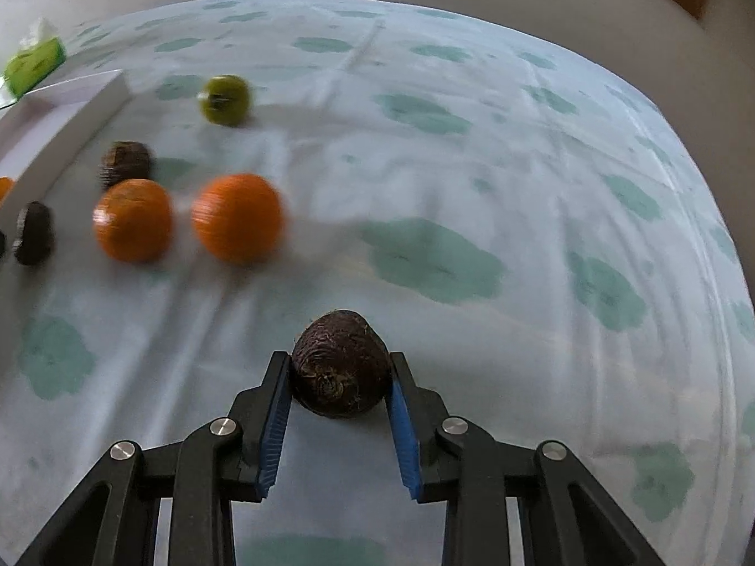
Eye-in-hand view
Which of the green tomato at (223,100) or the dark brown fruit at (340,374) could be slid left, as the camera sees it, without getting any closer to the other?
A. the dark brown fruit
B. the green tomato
B

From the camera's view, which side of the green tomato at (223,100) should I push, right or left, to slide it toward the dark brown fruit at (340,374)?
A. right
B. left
B

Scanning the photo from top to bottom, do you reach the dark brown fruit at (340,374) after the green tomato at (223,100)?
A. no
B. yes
B

